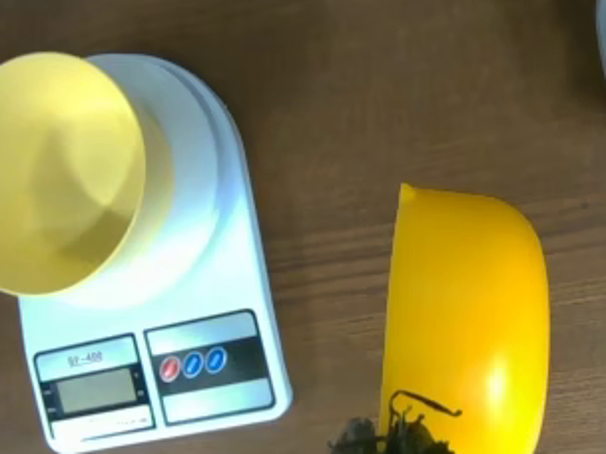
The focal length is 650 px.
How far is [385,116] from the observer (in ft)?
1.191

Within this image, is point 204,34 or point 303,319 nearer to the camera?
point 303,319

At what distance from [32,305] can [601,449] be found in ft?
1.073

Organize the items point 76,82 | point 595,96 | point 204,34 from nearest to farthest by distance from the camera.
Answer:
1. point 595,96
2. point 76,82
3. point 204,34

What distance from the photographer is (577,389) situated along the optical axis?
31.8 centimetres

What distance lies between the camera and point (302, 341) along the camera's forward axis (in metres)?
0.370

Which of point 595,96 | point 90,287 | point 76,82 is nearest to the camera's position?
point 595,96

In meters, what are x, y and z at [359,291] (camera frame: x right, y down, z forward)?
(0.033, 0.036, 0.361)

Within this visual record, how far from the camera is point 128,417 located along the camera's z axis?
386mm

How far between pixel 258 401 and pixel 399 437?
0.936ft

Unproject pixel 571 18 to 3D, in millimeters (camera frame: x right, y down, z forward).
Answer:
(145, -113, 332)

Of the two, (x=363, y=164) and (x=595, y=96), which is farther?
(x=363, y=164)

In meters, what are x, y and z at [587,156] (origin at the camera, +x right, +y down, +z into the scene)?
(0.150, -0.037, 0.324)

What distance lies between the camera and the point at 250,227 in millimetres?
363

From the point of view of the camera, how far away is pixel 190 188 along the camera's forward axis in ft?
1.171

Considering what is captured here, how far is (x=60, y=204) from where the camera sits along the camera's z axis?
38.0 centimetres

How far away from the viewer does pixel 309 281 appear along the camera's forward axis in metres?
0.371

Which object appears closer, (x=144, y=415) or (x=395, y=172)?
(x=395, y=172)

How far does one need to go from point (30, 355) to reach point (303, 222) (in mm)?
179

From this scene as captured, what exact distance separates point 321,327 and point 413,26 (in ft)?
0.585

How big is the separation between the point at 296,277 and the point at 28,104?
0.170 meters

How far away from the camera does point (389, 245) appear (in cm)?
35.7

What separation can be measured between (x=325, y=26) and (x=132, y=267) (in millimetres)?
175
